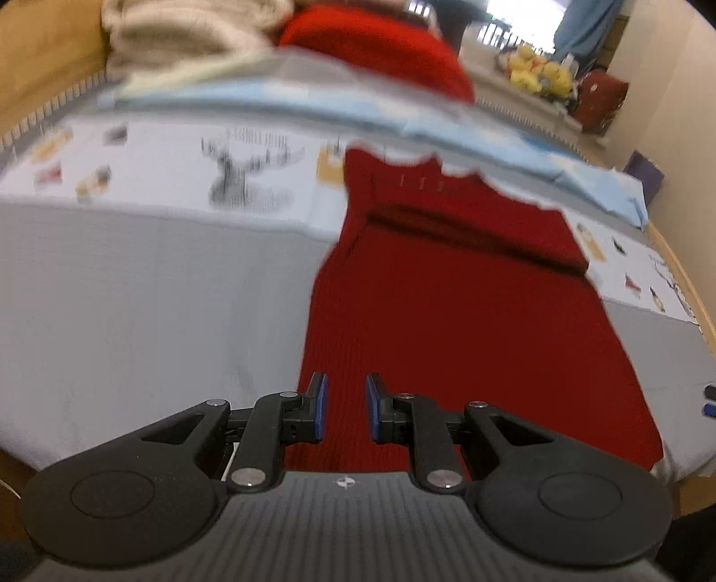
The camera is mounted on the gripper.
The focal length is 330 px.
> From where this photo was taken, how far away is the spot at (485,233)? Use a full sentence.
The spot at (485,233) lies at roughly 0.454 m from the camera.
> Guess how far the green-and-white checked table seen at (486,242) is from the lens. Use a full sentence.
I don't see a green-and-white checked table.
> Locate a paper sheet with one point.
I can't see the paper sheet here.
> Find the distance between the spot at (124,339) and the camera. Use a full sentence.
In camera coordinates, the spot at (124,339) has a depth of 0.265 m.
